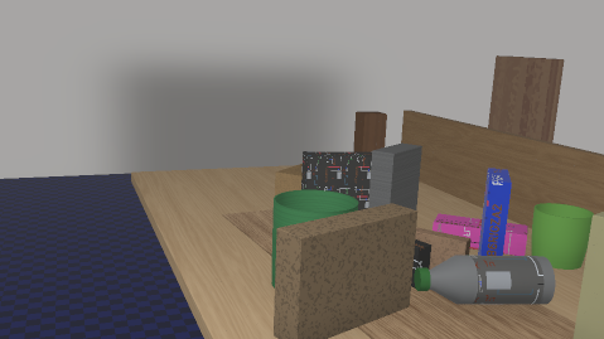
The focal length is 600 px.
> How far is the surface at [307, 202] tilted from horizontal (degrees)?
90 degrees
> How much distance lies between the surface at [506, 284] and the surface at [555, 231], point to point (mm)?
218mm
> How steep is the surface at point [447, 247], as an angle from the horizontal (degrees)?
90 degrees
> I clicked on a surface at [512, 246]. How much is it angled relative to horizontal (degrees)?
90 degrees
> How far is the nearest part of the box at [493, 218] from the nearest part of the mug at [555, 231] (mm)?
75mm
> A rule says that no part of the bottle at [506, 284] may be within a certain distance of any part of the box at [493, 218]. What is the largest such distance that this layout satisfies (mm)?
12mm
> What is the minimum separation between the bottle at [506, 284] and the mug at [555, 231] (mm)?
129mm
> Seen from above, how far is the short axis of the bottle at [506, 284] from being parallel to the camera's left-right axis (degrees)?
84 degrees
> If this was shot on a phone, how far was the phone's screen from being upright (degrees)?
12 degrees
